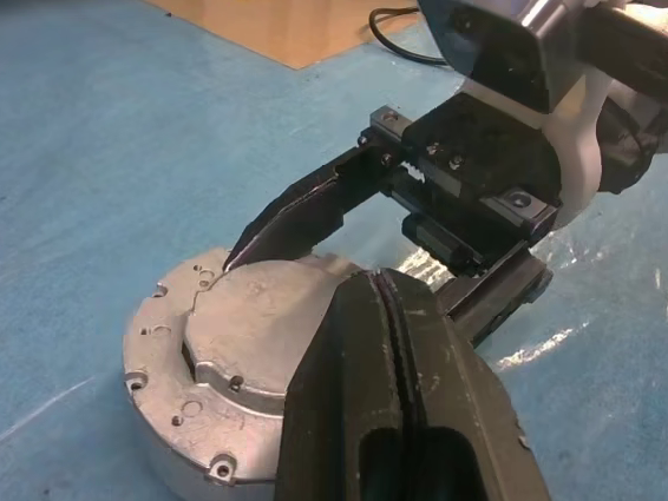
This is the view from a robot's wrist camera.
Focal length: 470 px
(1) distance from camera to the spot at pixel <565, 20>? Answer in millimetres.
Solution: 105
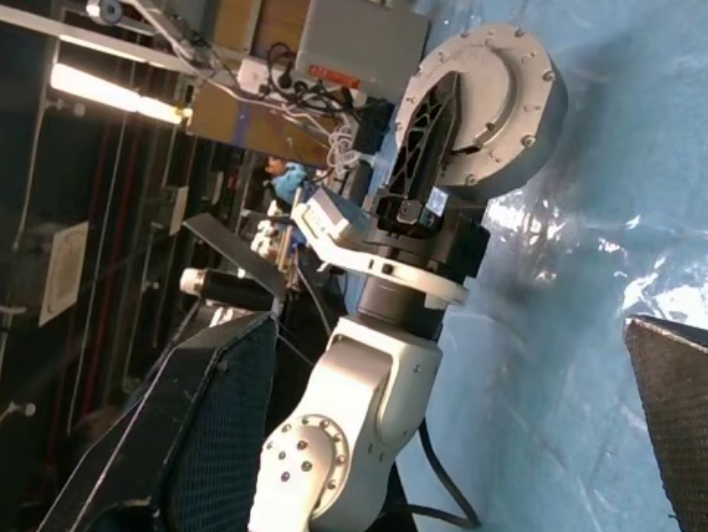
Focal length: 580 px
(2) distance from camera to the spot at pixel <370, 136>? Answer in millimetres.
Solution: 966
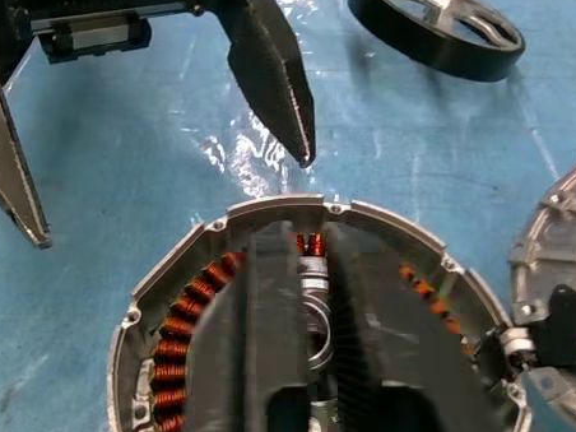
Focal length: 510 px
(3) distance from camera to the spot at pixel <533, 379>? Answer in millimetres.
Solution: 115
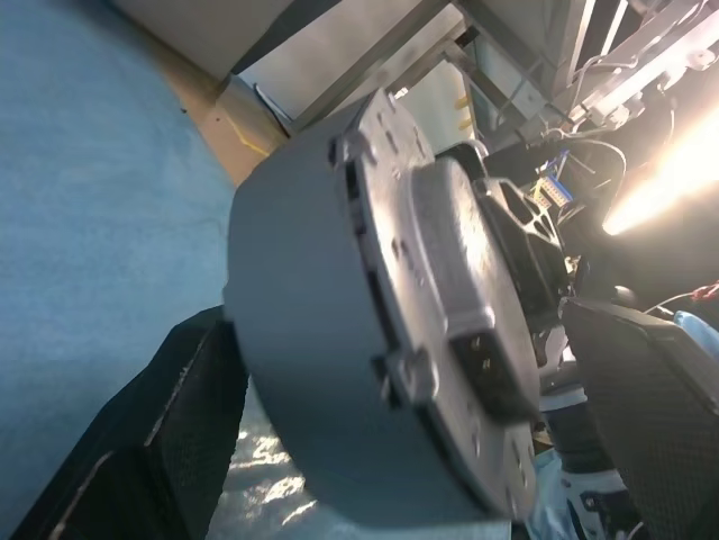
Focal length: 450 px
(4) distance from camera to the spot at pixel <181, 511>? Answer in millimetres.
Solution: 63
